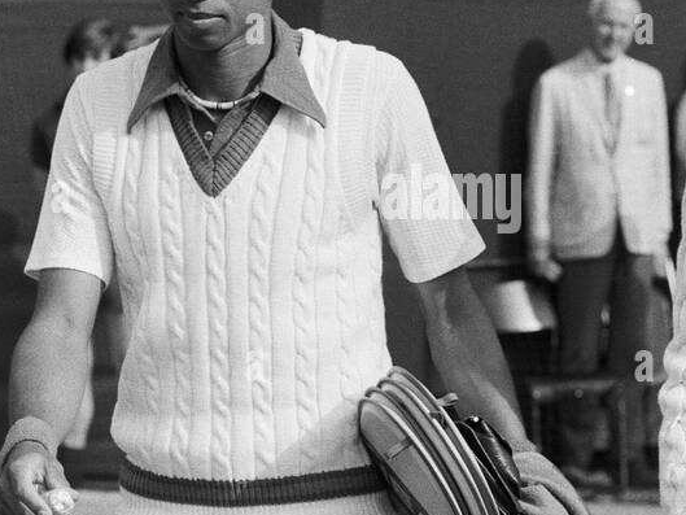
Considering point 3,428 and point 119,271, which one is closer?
point 119,271

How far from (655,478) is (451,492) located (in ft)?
23.1

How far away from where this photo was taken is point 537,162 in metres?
10.3

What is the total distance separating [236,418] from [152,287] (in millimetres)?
237

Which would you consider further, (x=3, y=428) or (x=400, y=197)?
(x=3, y=428)

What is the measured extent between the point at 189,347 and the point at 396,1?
6.93m

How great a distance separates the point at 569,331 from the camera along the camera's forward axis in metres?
10.3

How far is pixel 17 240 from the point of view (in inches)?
419

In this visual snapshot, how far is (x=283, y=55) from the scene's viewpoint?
3.72 meters

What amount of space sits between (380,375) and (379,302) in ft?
0.45

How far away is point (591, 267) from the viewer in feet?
33.7

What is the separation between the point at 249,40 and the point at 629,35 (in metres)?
6.74

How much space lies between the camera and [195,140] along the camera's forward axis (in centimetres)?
368

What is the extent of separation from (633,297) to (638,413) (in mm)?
492

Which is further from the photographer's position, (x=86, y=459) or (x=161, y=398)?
(x=86, y=459)

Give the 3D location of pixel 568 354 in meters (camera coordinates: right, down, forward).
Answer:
(0.97, 0.42, 10.33)

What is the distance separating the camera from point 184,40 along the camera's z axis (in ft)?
12.1

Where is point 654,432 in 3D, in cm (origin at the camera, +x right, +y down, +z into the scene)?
(134, 75, 1034)

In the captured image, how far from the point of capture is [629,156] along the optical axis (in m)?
10.2

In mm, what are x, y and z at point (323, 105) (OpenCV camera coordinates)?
(-30, -232, 3697)

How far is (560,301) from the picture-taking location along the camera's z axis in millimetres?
10359
